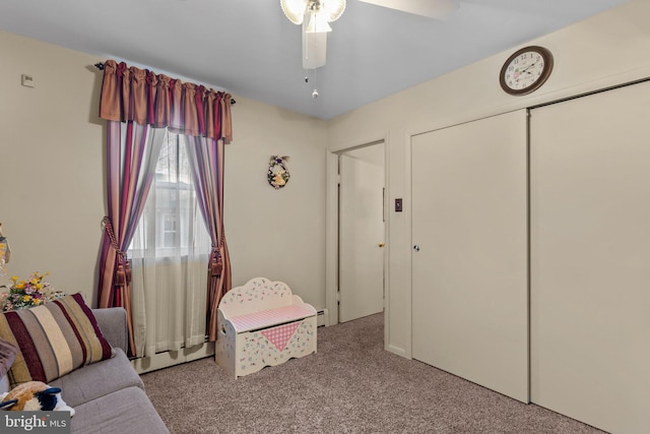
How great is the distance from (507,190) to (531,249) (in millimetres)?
429

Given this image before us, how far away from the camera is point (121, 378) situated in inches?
62.7

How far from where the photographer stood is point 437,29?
2.01 meters

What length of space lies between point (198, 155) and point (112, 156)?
627 millimetres

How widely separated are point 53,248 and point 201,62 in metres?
1.68

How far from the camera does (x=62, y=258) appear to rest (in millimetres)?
2217

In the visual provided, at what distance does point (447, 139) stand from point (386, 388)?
1959 mm

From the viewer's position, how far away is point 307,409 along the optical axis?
205 cm

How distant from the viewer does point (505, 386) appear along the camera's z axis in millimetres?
2232

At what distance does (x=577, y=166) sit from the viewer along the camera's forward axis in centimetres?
196

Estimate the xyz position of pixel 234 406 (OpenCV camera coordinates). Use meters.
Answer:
(-0.59, 1.23, 2.09)

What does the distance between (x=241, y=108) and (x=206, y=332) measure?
209 cm

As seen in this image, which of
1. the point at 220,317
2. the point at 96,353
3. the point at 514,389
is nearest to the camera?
the point at 96,353

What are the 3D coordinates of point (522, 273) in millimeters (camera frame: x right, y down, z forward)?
(1339, 385, 2166)

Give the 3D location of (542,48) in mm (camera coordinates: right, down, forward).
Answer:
(1413, -1093, 2072)

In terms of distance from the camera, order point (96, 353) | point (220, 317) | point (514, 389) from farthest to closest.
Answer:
1. point (220, 317)
2. point (514, 389)
3. point (96, 353)

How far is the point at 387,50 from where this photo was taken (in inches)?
88.7

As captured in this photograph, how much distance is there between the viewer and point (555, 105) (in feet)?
6.74

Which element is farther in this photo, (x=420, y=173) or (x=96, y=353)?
(x=420, y=173)

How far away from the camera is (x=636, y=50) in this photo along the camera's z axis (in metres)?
1.75

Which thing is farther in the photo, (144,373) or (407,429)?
(144,373)

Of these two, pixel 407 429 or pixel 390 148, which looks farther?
pixel 390 148

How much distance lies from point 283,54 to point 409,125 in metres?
1.24
